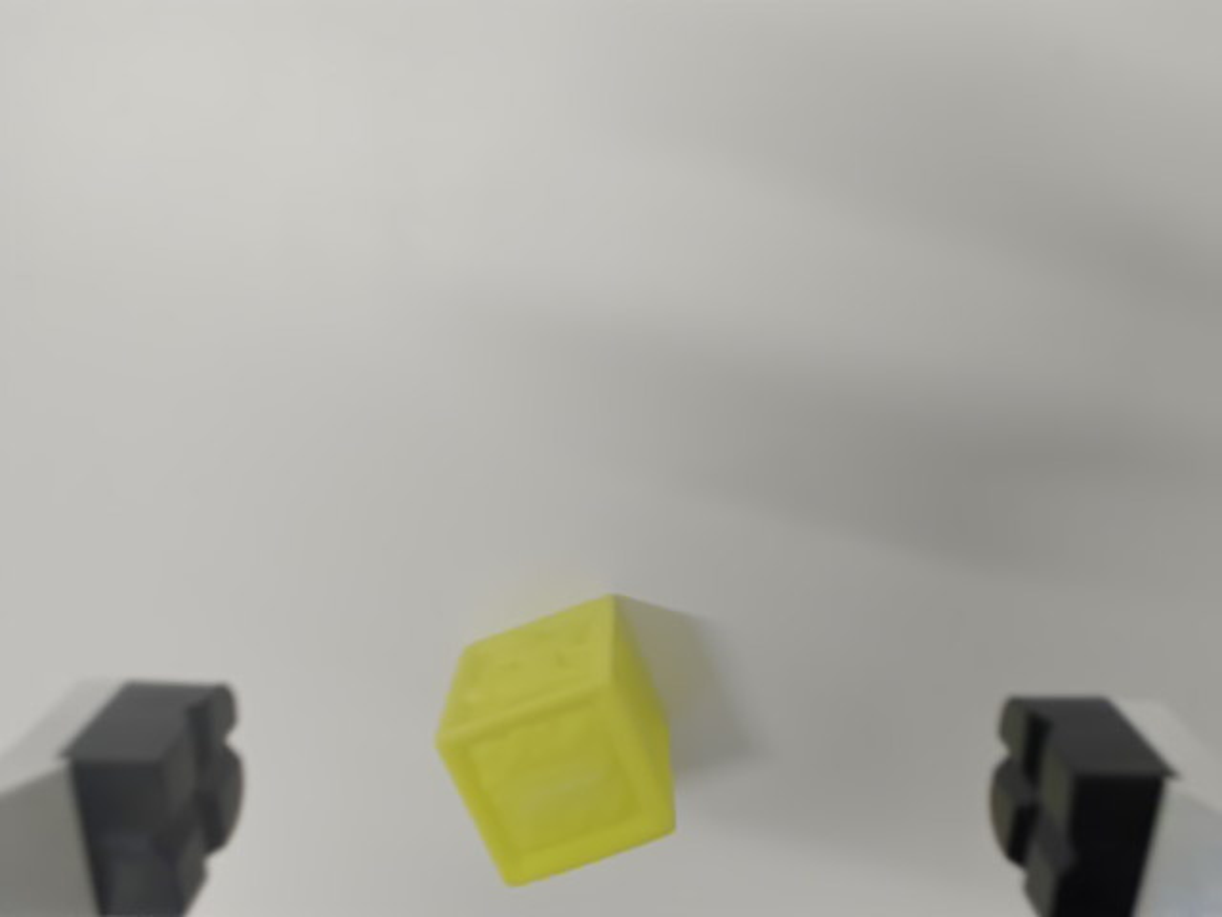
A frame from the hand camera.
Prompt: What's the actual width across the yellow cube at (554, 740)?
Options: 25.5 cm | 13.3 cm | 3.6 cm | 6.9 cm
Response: 6.9 cm

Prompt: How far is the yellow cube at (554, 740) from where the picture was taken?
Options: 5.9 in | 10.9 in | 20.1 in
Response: 10.9 in

